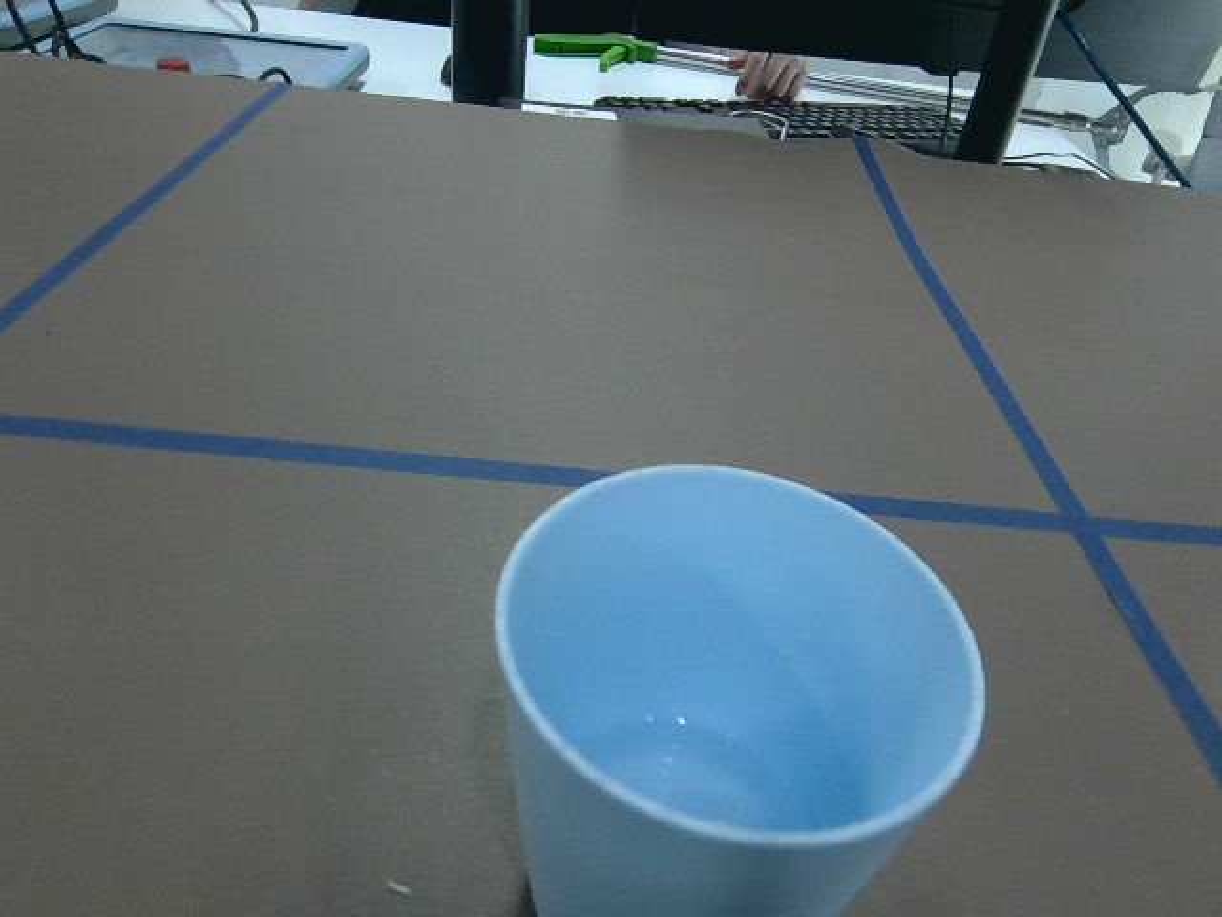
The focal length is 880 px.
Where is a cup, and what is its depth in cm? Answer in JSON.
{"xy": [745, 679], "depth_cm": 19.1}
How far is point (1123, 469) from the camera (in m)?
0.34
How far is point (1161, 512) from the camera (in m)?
0.32
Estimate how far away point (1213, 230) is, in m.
0.57
